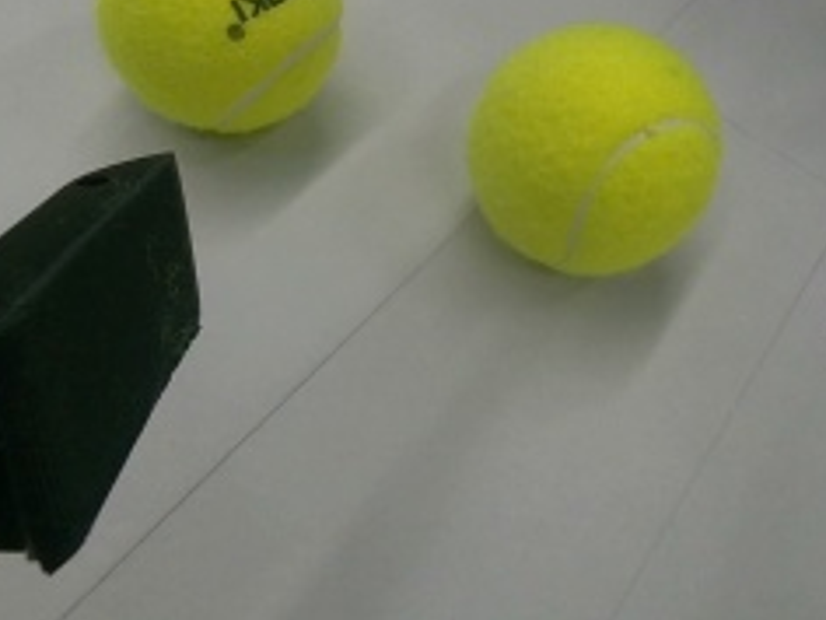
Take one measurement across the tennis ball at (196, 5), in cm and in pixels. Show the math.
Real size ≈ 6.0 cm
Edges: (99, 5), (341, 5)
Size in pixels = 341 − 99 = 242 px
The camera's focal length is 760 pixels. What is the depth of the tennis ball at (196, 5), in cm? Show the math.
Depth = focal length × real size ÷ size in pixels = 760 × 6.0 ÷ 242 = 18.8 cm
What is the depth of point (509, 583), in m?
0.170
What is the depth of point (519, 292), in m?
0.214
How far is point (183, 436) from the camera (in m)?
0.175
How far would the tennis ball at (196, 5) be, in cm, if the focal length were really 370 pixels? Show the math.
Depth = focal length × real size ÷ size in pixels = 370 × 6.0 ÷ 242 = 9.2 cm
